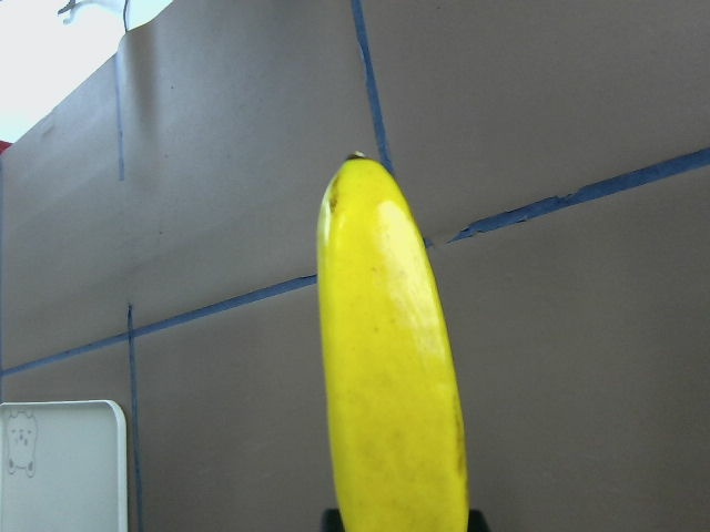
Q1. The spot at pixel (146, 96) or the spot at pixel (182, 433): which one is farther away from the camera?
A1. The spot at pixel (146, 96)

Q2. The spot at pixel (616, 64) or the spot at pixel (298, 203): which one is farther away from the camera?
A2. The spot at pixel (298, 203)

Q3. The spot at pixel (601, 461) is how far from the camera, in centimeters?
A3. 31.6cm

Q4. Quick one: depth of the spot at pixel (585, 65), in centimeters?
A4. 34.5cm

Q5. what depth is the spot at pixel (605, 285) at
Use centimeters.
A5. 32.5cm

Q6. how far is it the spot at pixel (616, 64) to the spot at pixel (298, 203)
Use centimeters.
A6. 28.2cm

